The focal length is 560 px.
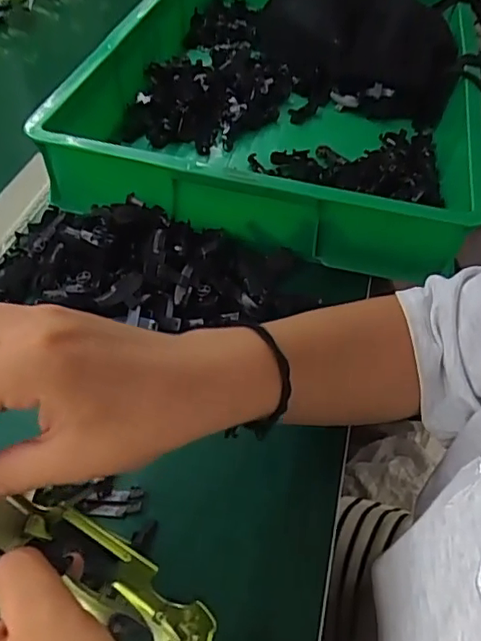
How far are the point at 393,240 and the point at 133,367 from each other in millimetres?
279

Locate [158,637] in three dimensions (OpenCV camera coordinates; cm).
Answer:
(-3.7, 14.5, 26.3)

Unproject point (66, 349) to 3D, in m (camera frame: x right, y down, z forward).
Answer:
(-0.063, 0.010, 0.205)

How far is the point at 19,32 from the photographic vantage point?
2.529ft

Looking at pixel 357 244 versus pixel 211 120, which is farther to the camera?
pixel 211 120

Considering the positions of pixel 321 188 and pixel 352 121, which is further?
pixel 352 121

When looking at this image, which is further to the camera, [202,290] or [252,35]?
[252,35]

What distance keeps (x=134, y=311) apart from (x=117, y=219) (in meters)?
0.072

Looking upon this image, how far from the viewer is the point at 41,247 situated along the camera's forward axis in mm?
433

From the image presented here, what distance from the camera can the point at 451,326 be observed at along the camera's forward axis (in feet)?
1.072

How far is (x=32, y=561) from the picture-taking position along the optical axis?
0.217 metres

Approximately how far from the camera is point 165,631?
0.869 ft

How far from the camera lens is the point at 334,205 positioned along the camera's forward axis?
0.413 m

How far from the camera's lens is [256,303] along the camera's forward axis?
431 millimetres

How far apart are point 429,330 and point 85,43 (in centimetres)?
84.8

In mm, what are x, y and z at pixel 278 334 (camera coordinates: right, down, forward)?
(22, 8, 319)

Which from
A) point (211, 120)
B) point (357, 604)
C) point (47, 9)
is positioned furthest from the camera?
point (47, 9)

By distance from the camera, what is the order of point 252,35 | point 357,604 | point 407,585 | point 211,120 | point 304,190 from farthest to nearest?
point 252,35 > point 211,120 > point 357,604 > point 304,190 > point 407,585

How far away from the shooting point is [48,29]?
87.3 cm

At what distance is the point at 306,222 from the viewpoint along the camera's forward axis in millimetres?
437

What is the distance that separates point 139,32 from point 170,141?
114mm

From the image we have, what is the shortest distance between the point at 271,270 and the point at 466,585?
284mm

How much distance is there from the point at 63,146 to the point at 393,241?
0.264 metres
